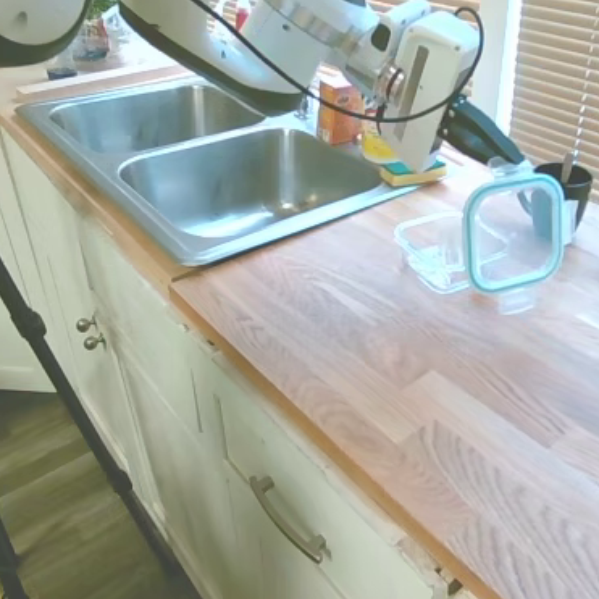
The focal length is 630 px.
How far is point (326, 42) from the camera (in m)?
0.68
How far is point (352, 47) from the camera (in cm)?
72.2
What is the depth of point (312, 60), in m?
0.68
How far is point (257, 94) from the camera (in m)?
0.68
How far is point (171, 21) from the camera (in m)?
0.54
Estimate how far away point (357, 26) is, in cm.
71.3
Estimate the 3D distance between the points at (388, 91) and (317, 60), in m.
0.09
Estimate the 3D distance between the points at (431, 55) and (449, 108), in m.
0.06
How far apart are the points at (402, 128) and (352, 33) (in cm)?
12.7
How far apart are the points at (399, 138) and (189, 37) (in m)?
0.30
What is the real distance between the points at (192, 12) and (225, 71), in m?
0.09
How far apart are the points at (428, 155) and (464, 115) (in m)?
0.09
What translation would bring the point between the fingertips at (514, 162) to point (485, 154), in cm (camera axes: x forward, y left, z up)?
0.8, 3.0, 1.0
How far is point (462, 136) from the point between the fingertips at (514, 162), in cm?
6.5
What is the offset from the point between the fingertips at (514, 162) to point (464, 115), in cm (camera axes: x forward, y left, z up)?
-0.1, 5.5, 5.1
